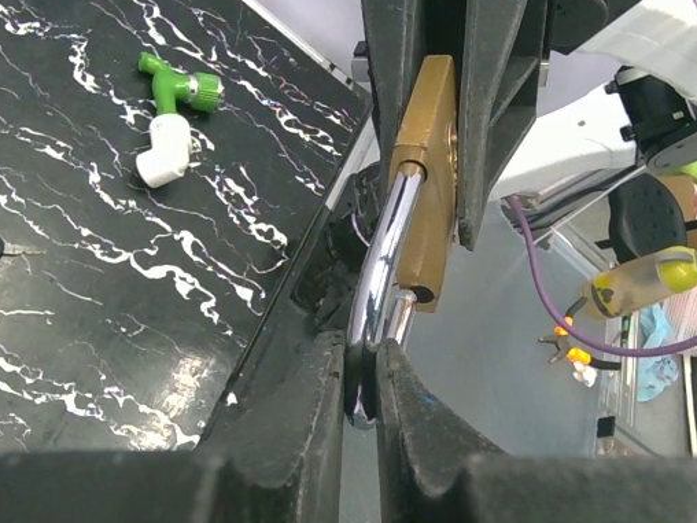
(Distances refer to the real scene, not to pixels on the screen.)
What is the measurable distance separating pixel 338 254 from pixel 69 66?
325 millimetres

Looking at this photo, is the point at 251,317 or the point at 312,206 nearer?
the point at 251,317

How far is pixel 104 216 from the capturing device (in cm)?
54.5

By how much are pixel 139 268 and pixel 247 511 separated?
0.53 metres

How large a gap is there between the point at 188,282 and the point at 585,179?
1.726ft

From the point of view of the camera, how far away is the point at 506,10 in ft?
0.60

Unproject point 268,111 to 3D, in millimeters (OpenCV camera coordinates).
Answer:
(-94, -175, 706)

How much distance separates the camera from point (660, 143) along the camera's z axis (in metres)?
0.49

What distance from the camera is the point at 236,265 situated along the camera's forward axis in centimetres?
60.2

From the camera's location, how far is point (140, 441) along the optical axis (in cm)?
48.9

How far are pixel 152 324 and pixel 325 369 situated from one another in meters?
0.45

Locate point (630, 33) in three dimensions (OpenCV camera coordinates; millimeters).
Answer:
(171, -138, 354)

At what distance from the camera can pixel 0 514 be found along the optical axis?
32 mm

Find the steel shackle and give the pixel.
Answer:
[390, 250]

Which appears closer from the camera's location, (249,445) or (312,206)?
(249,445)

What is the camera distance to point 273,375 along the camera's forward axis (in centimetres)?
58.0

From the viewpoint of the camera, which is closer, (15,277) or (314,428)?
(314,428)

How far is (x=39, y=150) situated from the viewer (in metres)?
0.53
